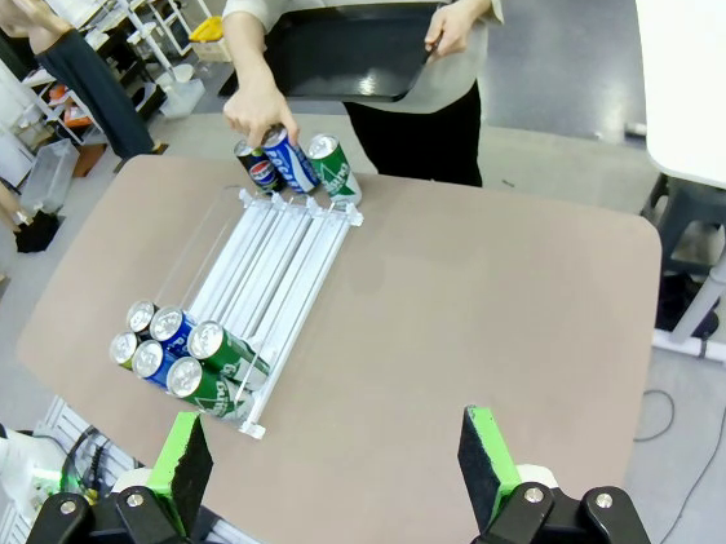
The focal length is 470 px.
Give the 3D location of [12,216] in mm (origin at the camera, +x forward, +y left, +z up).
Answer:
(2578, 2418, 382)

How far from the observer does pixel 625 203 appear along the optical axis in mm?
1640

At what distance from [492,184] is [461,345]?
1399mm

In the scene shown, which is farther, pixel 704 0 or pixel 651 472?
pixel 651 472

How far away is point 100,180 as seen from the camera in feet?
9.168

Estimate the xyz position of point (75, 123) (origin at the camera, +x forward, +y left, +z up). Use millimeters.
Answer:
(2940, 2158, 1123)

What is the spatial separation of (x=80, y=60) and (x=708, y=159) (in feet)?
8.711

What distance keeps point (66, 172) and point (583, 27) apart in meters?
3.537

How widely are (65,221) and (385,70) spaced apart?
9.360 feet

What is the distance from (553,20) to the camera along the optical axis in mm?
2338

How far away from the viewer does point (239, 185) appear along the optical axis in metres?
0.885

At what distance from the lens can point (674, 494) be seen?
1.101m

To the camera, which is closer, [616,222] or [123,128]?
[616,222]

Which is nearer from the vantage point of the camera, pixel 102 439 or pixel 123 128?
pixel 102 439

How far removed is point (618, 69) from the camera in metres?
2.012

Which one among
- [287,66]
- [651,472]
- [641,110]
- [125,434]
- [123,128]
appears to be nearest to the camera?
[125,434]

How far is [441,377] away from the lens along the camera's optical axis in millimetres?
584

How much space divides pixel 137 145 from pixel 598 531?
292.2cm

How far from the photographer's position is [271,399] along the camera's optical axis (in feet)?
2.083

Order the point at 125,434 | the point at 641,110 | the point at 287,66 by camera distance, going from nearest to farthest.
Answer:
the point at 125,434 < the point at 287,66 < the point at 641,110

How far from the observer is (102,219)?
0.997m

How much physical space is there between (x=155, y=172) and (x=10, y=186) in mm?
3487

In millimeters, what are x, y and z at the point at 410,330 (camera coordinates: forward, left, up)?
(630, -64, -79)
